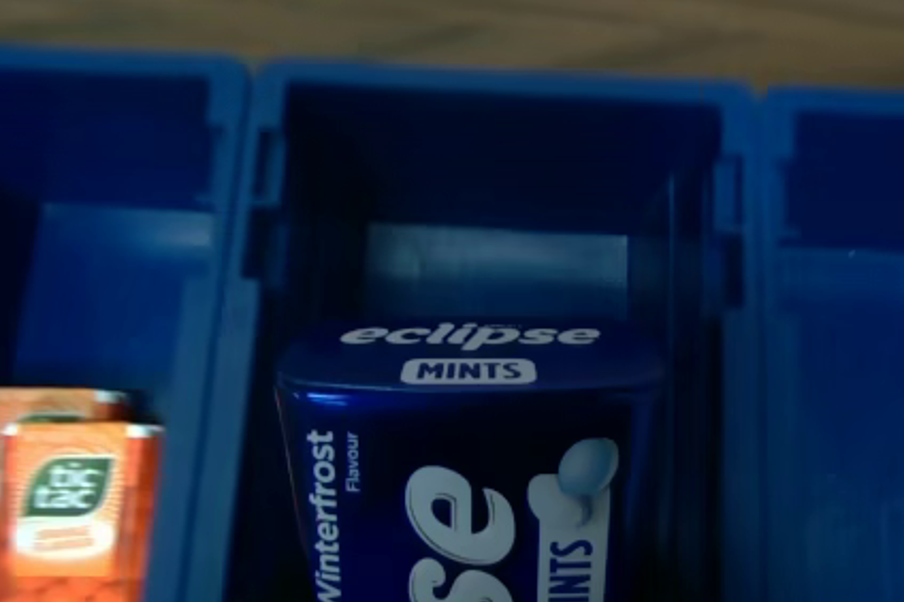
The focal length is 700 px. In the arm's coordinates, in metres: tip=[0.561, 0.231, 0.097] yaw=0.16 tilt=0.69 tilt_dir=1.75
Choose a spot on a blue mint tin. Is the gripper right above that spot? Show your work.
Blue mint tin: pixel (461, 504)
Spot straight below the gripper: (493, 533)
Offset right in the image ≈ -0.002 m
Offset up in the image ≈ 0.006 m
Image right, in the arm's axes = (cos(yaw), sin(yaw)) = (cos(0.16), sin(0.16)) = (0.987, 0.159)
Image up, in the arm's axes = (-sin(yaw), cos(yaw)) = (-0.159, 0.987)
Move = offset right × image right + offset up × image up = -0.002 × (0.987, 0.159) + 0.006 × (-0.159, 0.987) = (-0.003, 0.006) m
Goal = tip + move = (0.561, 0.231) + (-0.003, 0.006) = (0.558, 0.237) m
Length of the move = √((-0.003)² + 0.006²) = 0.007 m
Lined up (within 0.02 m)? 0.007 < 0.02, so yes
